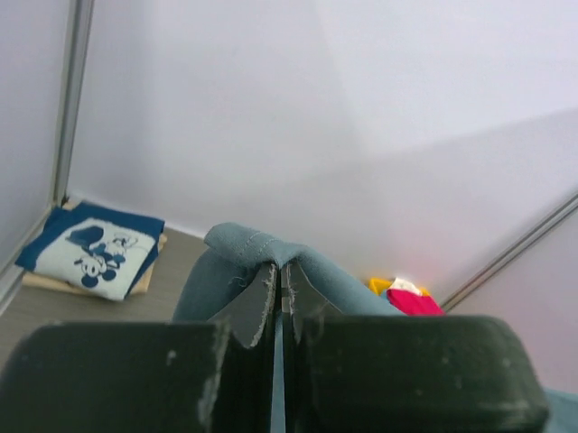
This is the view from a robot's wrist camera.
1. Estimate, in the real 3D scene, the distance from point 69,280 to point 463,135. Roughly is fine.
0.88 m.
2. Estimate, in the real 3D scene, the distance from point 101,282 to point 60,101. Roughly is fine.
0.36 m.
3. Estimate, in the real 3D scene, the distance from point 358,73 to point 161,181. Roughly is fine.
0.51 m.
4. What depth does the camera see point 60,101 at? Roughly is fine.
0.68 m.
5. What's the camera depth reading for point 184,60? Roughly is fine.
0.68 m.
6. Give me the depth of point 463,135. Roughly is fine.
0.81 m.
